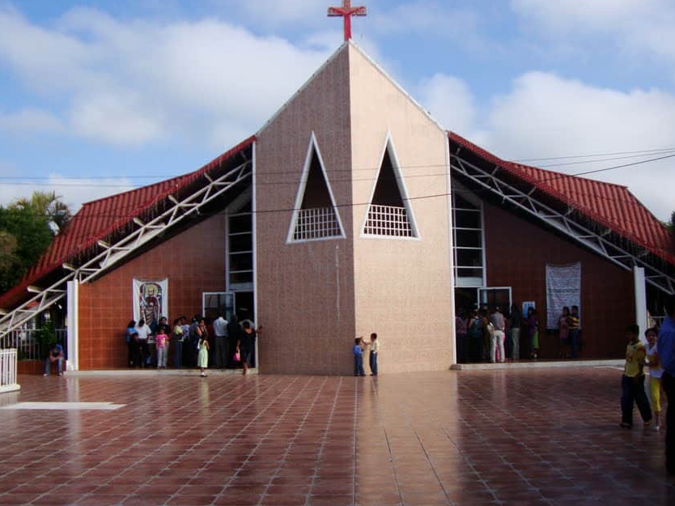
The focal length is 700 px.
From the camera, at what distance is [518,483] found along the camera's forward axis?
6.00 m

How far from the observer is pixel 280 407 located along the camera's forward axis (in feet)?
36.8

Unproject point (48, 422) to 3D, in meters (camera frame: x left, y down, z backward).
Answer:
(4.24, 2.48, -10.09)

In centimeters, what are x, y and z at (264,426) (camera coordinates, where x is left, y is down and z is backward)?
(99, 235, -936)

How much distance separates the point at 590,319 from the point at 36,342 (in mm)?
15649

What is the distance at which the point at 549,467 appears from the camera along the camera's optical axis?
21.6 ft

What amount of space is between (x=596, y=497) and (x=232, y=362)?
14124 mm

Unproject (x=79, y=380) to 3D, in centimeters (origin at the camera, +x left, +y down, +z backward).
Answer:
(638, 317, -1710)

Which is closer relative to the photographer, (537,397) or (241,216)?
(537,397)

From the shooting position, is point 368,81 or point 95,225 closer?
point 368,81

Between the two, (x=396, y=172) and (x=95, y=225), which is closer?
(x=396, y=172)

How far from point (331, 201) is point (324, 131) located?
5.90 feet

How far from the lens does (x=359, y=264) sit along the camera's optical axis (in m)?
16.9

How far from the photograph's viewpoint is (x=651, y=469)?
252 inches

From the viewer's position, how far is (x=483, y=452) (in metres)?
7.34

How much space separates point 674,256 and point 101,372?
15.7m

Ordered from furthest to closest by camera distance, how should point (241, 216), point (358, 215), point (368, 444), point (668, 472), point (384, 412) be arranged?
point (241, 216), point (358, 215), point (384, 412), point (368, 444), point (668, 472)

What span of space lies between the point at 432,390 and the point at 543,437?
17.1 feet

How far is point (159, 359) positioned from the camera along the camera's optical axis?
18.9 m

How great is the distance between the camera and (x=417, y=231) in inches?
706

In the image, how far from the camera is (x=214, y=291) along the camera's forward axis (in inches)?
810

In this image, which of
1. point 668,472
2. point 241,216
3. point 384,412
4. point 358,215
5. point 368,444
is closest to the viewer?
point 668,472

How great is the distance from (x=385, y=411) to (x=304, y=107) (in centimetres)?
983
